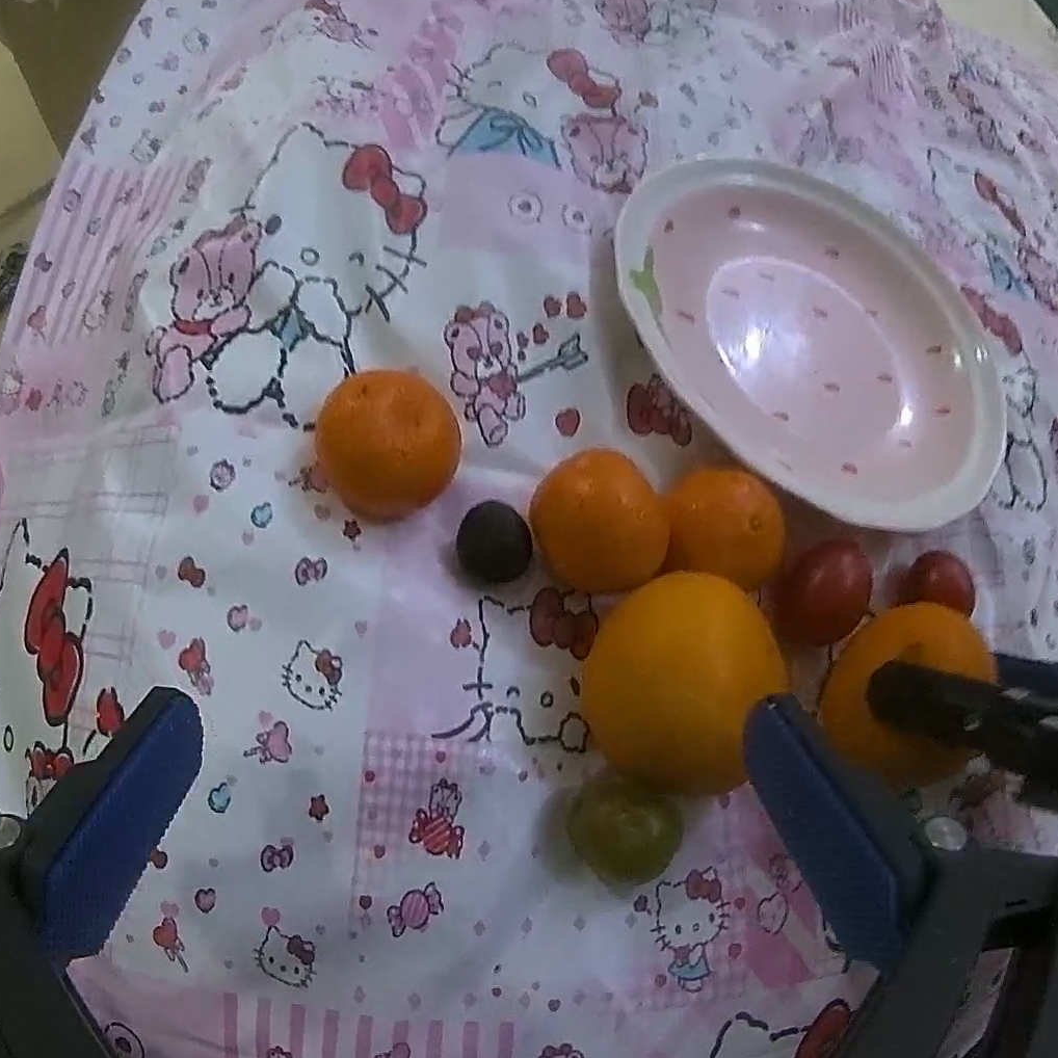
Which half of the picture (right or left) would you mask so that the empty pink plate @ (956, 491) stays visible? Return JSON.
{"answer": "left"}

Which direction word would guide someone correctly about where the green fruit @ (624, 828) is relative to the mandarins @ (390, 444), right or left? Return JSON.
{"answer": "right"}

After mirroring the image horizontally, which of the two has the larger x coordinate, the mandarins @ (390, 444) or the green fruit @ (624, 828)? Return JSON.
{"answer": "the mandarins"}

